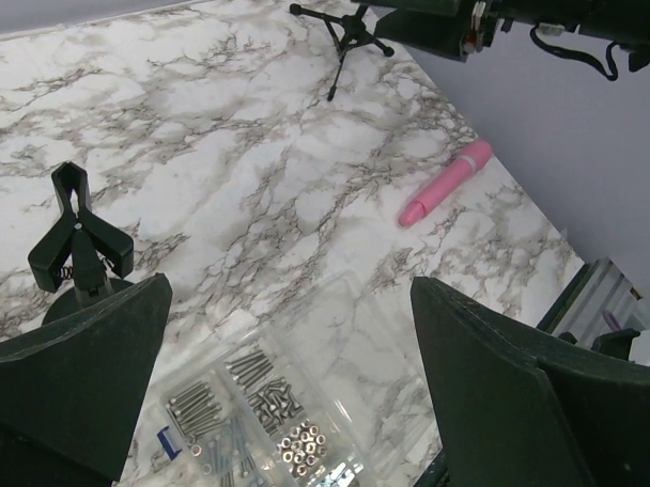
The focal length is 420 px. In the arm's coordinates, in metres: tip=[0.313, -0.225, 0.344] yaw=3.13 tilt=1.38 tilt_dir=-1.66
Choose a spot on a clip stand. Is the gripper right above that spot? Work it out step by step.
Clip stand: pixel (80, 235)
Where the gripper would land: (186, 397)
Error right in the image ≈ -0.091 m
Error up in the image ≈ 0.055 m
Image right, in the arm's axes = (cos(yaw), sin(yaw)) = (cos(3.13), sin(3.13)) = (-1.000, 0.012)
Image up, in the arm's axes = (-sin(yaw), cos(yaw)) = (-0.012, -1.000)
Move = error right × image right + error up × image up = -0.091 × (-1.000, 0.012) + 0.055 × (-0.012, -1.000) = (0.090, -0.056) m
Goal = tip + move = (0.313, -0.225) + (0.090, -0.056) = (0.403, -0.281) m
Distance to move = √(0.090² + (-0.056)²) = 0.106 m
Lined up (within 0.02 m)? 0.106 ≥ 0.02, so no
